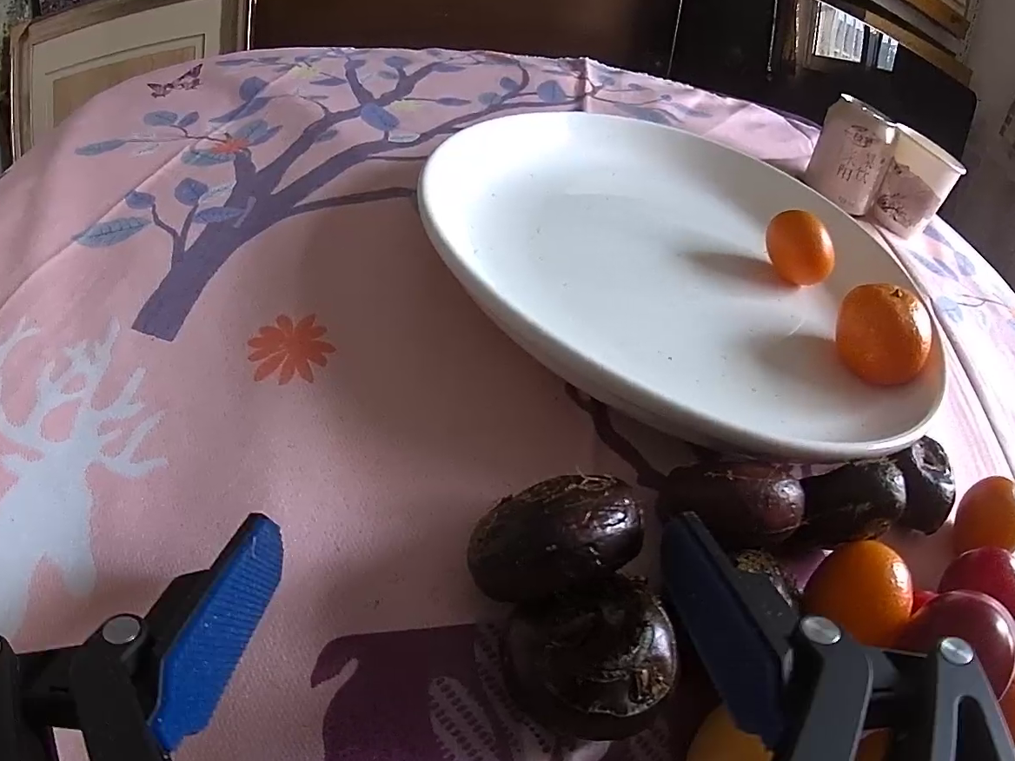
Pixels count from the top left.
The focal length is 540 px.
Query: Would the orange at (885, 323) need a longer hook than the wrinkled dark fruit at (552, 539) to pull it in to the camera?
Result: yes
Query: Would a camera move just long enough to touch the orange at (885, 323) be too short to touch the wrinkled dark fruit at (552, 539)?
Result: no
